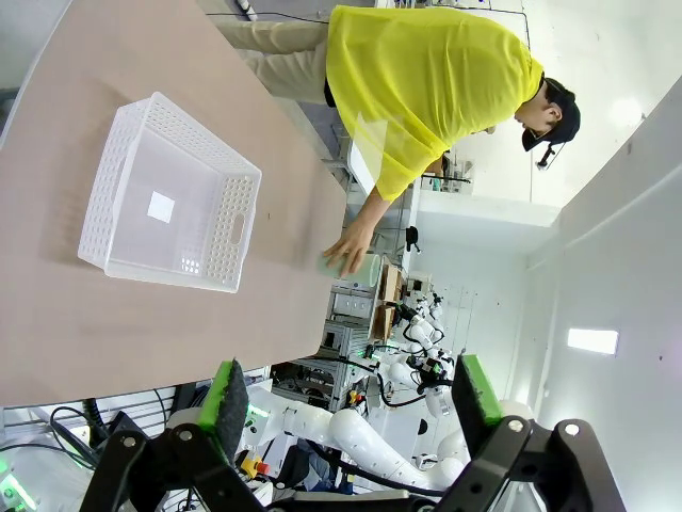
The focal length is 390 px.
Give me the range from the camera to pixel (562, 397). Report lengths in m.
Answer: About 3.069 meters
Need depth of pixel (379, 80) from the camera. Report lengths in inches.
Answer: About 38.2 inches
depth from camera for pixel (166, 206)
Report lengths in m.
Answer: About 0.529 meters
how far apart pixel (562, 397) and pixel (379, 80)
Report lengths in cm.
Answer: About 338.8 centimeters
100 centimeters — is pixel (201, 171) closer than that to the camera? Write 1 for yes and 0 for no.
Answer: 1
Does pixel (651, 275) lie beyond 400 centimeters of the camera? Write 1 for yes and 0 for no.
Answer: 0
